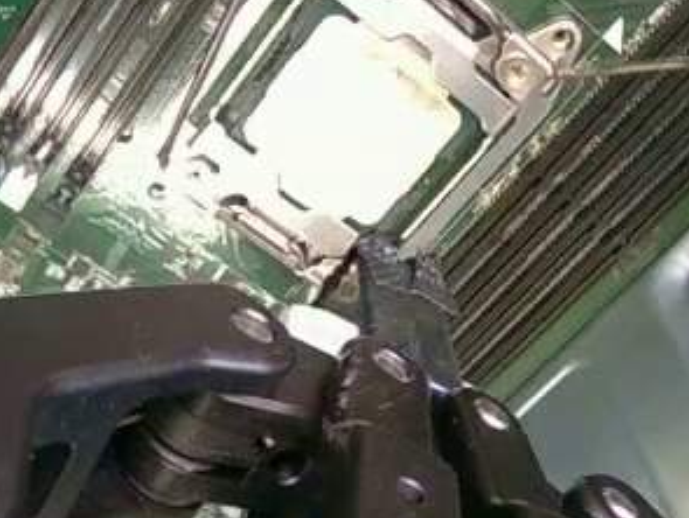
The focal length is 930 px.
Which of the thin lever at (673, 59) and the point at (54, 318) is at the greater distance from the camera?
thin lever at (673, 59)
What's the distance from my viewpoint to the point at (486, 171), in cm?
24.5
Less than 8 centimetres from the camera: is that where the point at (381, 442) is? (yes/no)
No
